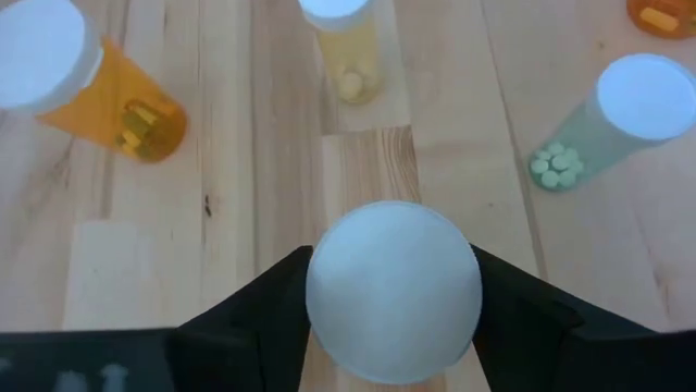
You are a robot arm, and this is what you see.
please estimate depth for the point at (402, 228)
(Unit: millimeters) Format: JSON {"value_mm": 92}
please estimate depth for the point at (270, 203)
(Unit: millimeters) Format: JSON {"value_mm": 171}
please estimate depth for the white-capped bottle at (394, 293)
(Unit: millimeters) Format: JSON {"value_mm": 86}
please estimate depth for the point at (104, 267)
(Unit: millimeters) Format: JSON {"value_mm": 175}
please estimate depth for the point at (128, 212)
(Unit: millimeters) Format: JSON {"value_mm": 180}
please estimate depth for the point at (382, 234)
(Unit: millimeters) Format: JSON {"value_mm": 92}
